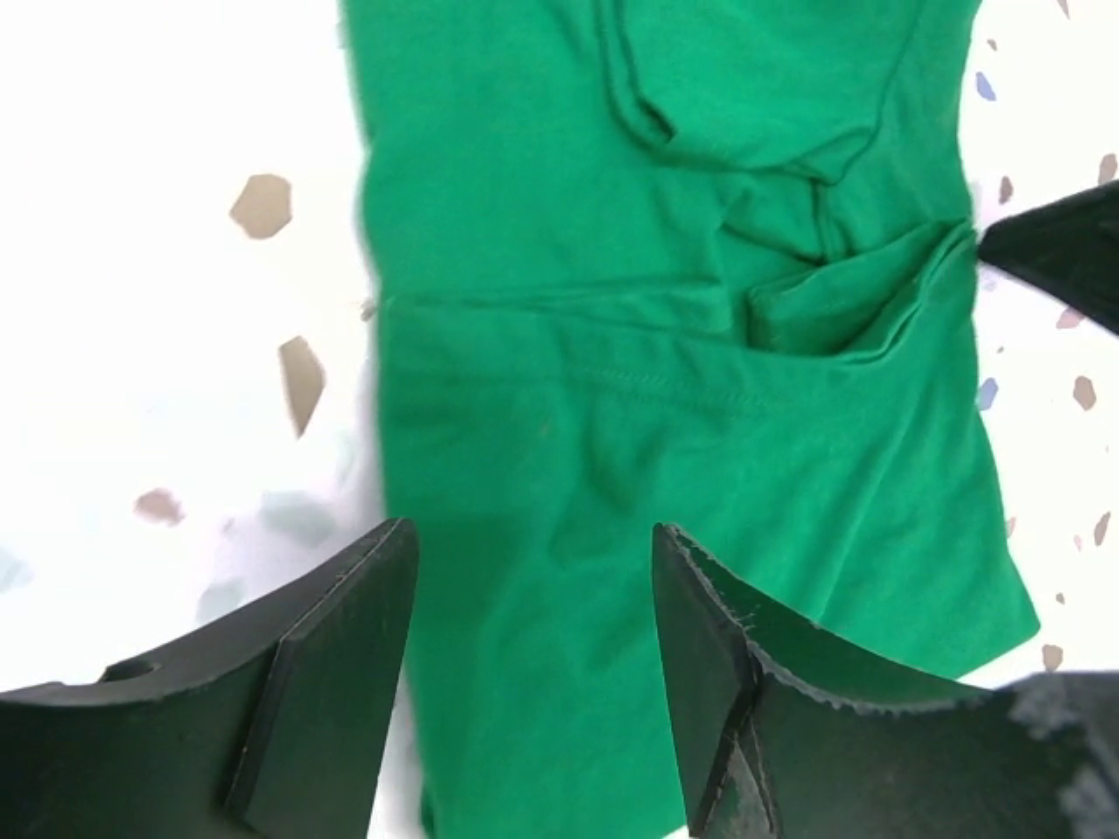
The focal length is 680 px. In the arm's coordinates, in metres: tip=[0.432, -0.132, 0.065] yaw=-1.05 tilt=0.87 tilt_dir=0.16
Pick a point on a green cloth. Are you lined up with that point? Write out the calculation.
Green cloth: pixel (670, 226)
Spot straight below the gripper: (478, 507)
Gap right in the picture ~ 0.060 m
Gap up in the picture ~ 0.083 m
Picture right, in the arm's axes = (cos(yaw), sin(yaw)) = (cos(-1.05), sin(-1.05)) = (0.498, -0.867)
Picture up, in the arm's axes = (-sin(yaw), cos(yaw)) = (0.867, 0.498)
Move = gap right * picture right + gap up * picture up = 0.060 * (0.498, -0.867) + 0.083 * (0.867, 0.498) = (0.102, -0.011) m
Goal = tip + move = (0.432, -0.132) + (0.102, -0.011) = (0.534, -0.143) m
Distance to move = sqrt(0.102**2 + (-0.011)**2) = 0.103 m
Lined up (within 0.02 m)? 0.103 >= 0.02, so no
